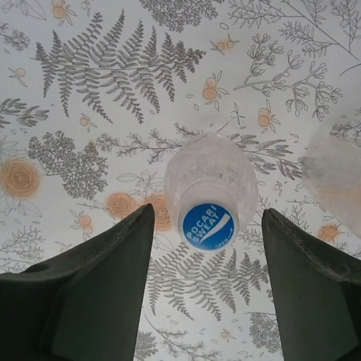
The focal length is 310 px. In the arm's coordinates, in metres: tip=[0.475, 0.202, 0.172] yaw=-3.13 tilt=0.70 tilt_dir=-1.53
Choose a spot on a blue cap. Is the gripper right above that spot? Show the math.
Blue cap: at (207, 225)
Spot straight below the gripper: (207, 212)
Error right in the image ≈ 0.000 m
Error up in the image ≈ -0.005 m
Image right, in the arm's axes = (cos(yaw), sin(yaw)) = (cos(-3.13), sin(-3.13)) = (-1.000, -0.012)
Image up, in the arm's axes = (-sin(yaw), cos(yaw)) = (0.012, -1.000)
Move = error right × image right + error up × image up = 0.000 × (-1.000, -0.012) + (-0.005) × (0.012, -1.000) = (0.000, 0.005) m
New position = tip + move = (0.475, 0.202) + (0.000, 0.005) = (0.475, 0.207) m
Length of the move = √(0.000² + 0.005²) = 0.005 m
Lined up (within 0.02 m)? 0.005 < 0.02, so yes
